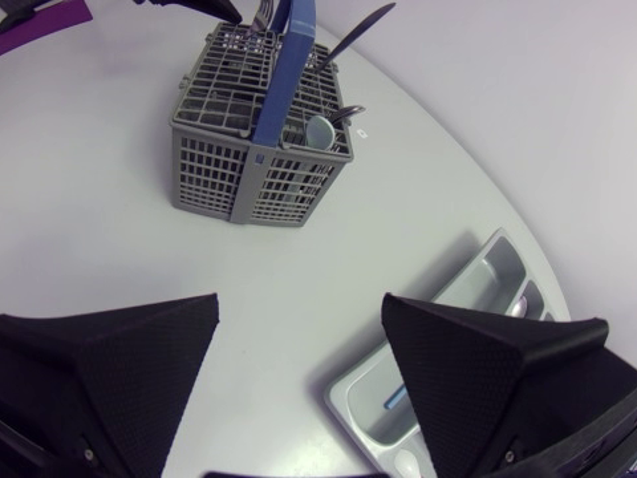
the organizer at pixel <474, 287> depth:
39.7 cm
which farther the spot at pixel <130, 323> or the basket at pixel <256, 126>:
the basket at pixel <256, 126>
